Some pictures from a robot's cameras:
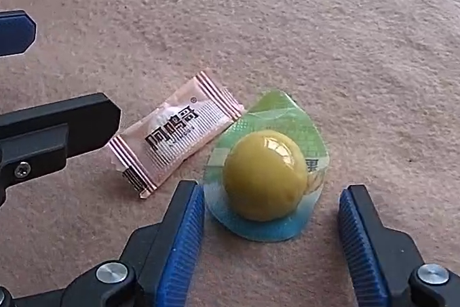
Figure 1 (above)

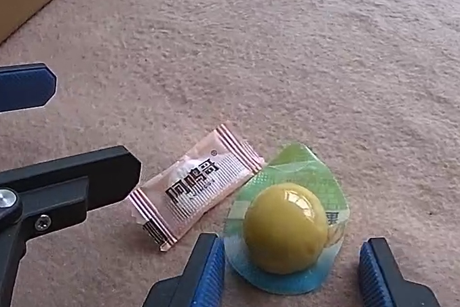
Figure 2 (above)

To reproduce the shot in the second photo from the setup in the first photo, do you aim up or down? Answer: up
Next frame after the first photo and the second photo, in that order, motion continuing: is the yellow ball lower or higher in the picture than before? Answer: lower
